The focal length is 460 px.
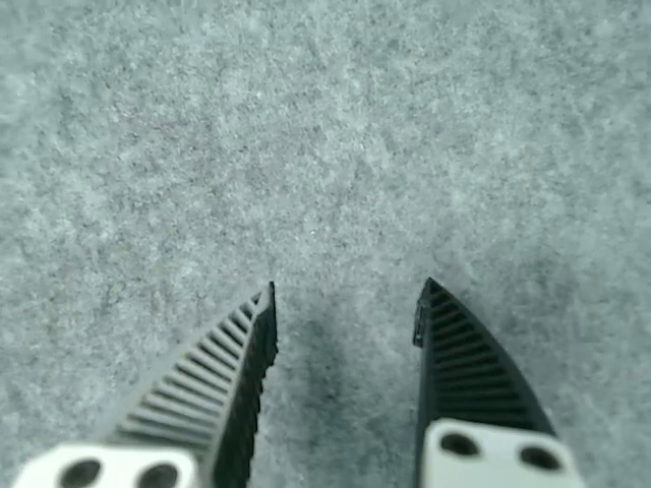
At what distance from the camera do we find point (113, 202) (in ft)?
0.479

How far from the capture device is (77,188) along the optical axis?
5.73 inches

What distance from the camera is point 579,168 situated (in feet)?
0.511

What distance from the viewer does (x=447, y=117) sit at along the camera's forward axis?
15.4 cm

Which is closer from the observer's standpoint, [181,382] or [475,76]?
[181,382]

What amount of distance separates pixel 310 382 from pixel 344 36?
0.114 metres

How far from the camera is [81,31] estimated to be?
0.486ft

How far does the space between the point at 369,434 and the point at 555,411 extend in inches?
2.43

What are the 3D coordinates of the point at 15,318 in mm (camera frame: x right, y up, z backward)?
(-95, -23, -142)

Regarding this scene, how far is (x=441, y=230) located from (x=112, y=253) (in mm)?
106

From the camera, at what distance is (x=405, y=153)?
6.00 inches

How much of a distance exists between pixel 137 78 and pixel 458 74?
105 millimetres

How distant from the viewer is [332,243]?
14.9cm

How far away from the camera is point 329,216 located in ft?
0.491

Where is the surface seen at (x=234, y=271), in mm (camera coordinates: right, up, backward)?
(-29, -8, -147)

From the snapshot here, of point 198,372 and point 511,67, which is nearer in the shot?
point 198,372

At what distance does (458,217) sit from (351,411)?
0.236 feet

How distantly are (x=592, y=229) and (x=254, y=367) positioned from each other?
0.400ft

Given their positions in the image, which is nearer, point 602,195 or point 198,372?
point 198,372

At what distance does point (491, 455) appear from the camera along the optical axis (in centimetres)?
7.1

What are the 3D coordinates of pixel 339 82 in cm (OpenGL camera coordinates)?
(0.5, 5.4, -15.2)
